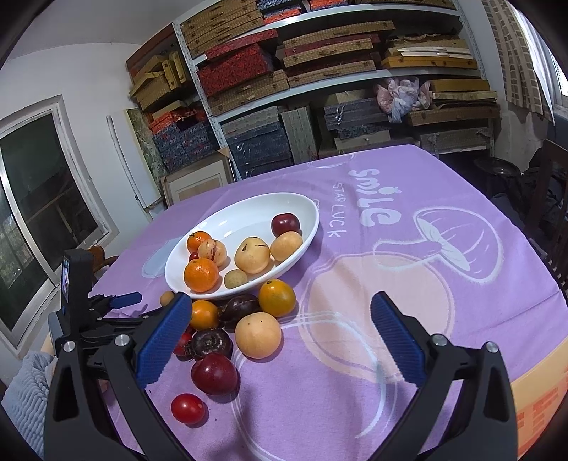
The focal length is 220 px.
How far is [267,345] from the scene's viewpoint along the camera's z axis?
0.174 m

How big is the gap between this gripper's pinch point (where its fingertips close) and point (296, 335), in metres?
0.090

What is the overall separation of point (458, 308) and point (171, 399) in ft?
0.982

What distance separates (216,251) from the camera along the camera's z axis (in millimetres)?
297

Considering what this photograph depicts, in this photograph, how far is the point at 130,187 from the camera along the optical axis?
1313 mm

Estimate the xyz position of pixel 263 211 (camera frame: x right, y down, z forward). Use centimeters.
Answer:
(-3.1, -4.2, 41.5)

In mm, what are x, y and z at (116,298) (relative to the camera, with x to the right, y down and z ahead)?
(-242, 97, 247)

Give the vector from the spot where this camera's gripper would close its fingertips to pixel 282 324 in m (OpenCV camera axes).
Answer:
(0.002, 0.056, 0.081)

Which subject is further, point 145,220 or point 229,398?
point 145,220

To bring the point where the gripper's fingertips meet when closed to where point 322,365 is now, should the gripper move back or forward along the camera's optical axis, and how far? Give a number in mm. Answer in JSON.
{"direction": "forward", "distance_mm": 30}

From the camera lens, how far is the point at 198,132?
139.8cm

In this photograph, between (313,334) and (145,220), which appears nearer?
(313,334)

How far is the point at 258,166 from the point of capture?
4.689ft

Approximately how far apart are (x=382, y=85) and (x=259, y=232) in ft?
4.140

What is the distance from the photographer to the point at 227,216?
16.99 inches

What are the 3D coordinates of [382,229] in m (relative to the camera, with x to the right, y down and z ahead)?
(0.143, -0.006, 0.281)

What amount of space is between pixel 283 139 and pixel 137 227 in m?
1.210

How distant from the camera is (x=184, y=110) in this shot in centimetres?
151.9

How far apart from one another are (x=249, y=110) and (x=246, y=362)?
1418 mm

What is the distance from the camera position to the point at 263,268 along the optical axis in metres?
0.268

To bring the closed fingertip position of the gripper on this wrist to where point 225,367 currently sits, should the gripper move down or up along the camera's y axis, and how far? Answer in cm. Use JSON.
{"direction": "down", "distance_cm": 7.5}

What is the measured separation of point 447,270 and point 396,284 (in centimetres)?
6.5

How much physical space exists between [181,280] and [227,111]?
4.182 feet

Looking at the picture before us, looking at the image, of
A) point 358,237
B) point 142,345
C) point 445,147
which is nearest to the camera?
point 142,345

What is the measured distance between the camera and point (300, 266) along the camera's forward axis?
0.274 metres

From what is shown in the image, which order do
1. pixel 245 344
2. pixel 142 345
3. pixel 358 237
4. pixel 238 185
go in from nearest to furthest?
pixel 142 345 < pixel 245 344 < pixel 358 237 < pixel 238 185
